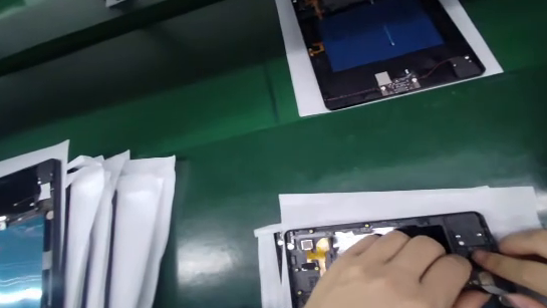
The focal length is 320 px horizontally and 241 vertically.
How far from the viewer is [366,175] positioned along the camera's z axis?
28.7 cm

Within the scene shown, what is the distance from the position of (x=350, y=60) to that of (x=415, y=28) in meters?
0.082

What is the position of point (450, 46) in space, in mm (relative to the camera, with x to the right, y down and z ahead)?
(178, -143, 299)

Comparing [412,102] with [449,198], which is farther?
[412,102]

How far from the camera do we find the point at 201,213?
1.144 ft

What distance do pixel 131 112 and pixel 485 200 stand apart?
44.7 cm

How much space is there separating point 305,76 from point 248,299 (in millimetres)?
289

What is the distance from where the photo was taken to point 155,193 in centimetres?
35.8

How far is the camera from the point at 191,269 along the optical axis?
0.333 metres

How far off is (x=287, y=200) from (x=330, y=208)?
0.039 m

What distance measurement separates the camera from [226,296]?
0.309 m

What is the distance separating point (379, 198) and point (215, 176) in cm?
17.5

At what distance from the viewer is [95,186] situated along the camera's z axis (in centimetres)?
33.7

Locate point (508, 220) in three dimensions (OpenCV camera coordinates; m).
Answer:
(0.177, 0.066, 0.235)

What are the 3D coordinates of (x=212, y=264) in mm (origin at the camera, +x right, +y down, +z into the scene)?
(-56, 135, 325)

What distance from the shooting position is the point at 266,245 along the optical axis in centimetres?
30.1

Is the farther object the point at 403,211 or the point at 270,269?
the point at 270,269

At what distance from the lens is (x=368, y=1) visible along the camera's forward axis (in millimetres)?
355

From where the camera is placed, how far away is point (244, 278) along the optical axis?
30.6 centimetres

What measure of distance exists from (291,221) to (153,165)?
0.180 meters
